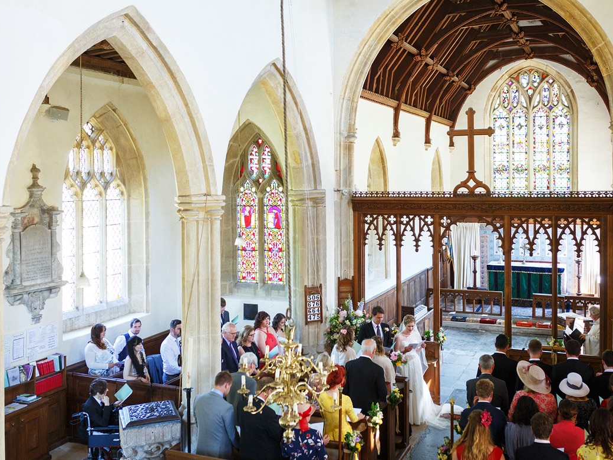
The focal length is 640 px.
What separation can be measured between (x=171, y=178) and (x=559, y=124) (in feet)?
35.0

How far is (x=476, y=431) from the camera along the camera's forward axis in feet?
12.9

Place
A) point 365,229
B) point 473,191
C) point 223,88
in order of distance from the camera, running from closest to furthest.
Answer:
point 223,88 → point 473,191 → point 365,229

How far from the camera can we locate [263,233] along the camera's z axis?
37.2 feet

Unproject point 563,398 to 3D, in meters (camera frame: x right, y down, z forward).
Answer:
(2.57, 1.68, 6.41)

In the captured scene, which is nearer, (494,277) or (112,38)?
(112,38)

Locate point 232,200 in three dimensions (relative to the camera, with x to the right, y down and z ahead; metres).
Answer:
(-1.31, -0.53, 11.48)

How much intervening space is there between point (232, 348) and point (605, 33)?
615cm

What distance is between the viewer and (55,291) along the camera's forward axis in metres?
7.84

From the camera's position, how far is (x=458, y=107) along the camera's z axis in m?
17.1

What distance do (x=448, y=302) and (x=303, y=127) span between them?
7665mm

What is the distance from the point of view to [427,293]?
14940 millimetres

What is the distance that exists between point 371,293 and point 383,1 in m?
5.03

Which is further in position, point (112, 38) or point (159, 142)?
point (159, 142)

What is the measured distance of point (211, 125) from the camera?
22.3ft

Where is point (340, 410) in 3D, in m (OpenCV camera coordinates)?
(0.25, 1.32, 4.73)

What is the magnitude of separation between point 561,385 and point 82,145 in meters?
6.86

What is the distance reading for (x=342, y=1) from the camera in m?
9.70

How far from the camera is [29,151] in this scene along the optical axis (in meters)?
7.62

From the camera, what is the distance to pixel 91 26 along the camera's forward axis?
5.33 m

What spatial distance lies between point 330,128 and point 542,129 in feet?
29.0

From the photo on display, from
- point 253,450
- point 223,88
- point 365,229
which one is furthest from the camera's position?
point 365,229

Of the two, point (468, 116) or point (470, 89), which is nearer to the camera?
point (468, 116)
